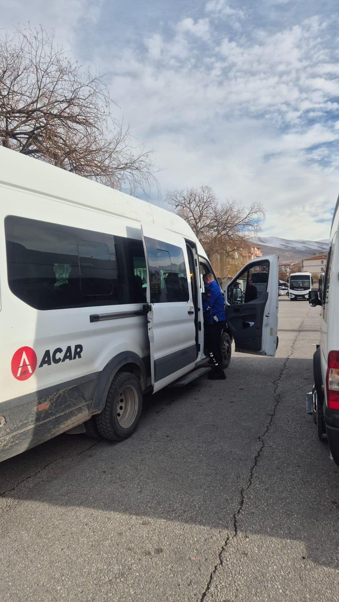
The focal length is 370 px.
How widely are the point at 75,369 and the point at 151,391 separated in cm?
149

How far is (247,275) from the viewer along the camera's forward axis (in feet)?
22.2

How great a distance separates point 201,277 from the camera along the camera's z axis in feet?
21.0

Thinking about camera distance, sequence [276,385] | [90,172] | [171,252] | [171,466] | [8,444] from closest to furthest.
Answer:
1. [8,444]
2. [171,466]
3. [171,252]
4. [276,385]
5. [90,172]

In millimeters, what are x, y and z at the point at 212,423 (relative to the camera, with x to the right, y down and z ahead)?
(509, 1446, 4402)

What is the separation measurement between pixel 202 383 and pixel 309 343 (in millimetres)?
4653

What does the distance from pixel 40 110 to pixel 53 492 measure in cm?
789

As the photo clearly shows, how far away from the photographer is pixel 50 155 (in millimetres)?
8235

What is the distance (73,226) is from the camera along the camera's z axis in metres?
3.35

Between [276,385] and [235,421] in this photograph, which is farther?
[276,385]

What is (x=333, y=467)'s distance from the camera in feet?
10.7

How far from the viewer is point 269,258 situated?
6.13m

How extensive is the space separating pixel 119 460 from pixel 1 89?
26.0 ft

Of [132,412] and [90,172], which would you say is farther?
[90,172]

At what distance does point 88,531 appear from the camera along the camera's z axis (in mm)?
2514

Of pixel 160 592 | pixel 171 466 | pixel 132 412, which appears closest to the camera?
pixel 160 592

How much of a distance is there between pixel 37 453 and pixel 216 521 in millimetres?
1977

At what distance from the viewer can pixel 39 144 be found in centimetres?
818

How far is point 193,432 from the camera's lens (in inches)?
163

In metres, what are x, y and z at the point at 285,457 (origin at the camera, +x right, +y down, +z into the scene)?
(1.08, 1.46, 3.48)

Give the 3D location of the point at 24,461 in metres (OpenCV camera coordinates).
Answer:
(-1.36, 1.52, 3.52)

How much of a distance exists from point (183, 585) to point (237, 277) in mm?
5360

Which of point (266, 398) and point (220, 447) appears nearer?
point (220, 447)
